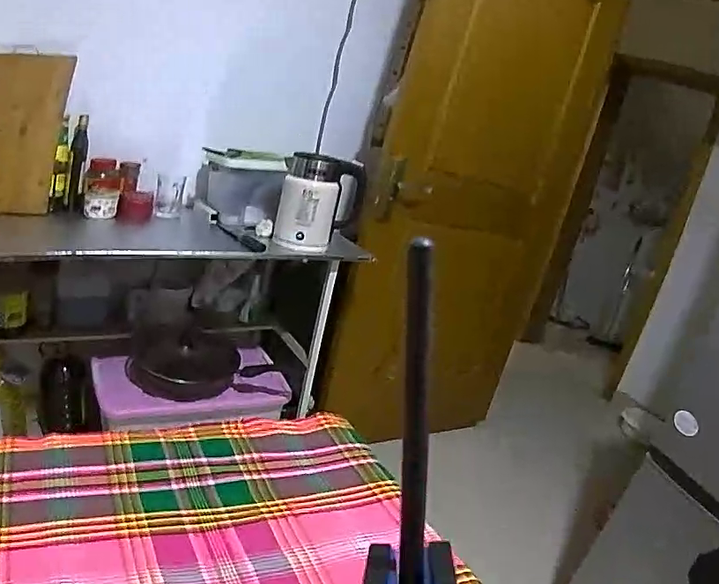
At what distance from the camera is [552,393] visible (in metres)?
2.71

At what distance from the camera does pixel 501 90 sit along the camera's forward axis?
1559 millimetres

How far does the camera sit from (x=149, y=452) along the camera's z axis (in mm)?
532

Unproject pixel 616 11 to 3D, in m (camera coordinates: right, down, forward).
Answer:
(0.877, -1.085, 1.642)

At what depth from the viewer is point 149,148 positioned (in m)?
1.46

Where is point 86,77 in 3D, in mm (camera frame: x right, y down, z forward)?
(-746, -634, 1292)

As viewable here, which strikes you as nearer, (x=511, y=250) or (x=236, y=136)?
(x=236, y=136)

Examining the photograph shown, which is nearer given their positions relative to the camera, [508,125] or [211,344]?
[211,344]

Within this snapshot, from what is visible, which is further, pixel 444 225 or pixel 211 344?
pixel 444 225

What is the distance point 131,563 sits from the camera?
1.252ft

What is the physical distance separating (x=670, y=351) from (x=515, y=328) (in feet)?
3.79

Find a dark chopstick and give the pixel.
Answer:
(415, 430)

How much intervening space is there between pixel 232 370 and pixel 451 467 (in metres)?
0.91

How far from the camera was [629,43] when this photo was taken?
2783 mm

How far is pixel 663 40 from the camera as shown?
8.421ft

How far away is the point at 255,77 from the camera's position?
154.6 cm

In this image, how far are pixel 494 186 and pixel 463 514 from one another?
41.82 inches

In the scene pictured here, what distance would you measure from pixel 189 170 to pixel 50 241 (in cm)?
55.7
